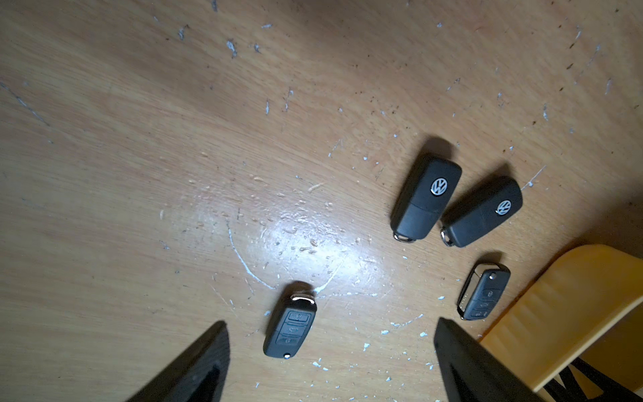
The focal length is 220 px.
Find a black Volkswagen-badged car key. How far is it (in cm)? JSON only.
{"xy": [429, 186], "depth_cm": 16.3}
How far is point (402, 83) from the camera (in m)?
0.15
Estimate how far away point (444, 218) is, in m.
0.19
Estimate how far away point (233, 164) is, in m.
0.15
